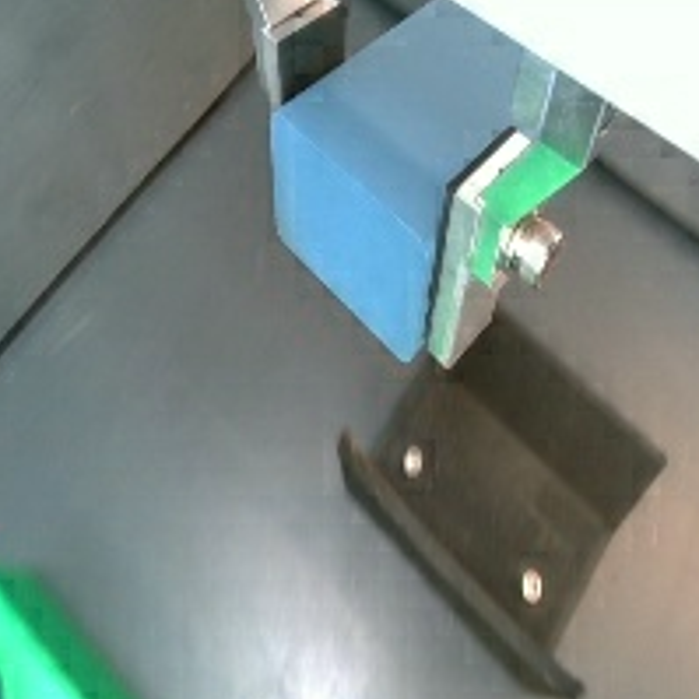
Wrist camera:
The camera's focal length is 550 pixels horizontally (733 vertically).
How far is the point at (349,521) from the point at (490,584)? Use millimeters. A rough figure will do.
77 mm
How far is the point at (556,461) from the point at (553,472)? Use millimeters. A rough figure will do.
5 mm
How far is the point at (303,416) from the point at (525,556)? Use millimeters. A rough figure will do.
133 mm
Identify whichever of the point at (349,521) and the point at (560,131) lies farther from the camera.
The point at (349,521)
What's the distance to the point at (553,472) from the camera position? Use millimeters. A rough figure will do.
295 mm
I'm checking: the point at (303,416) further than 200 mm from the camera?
Yep
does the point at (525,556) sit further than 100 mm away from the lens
Yep
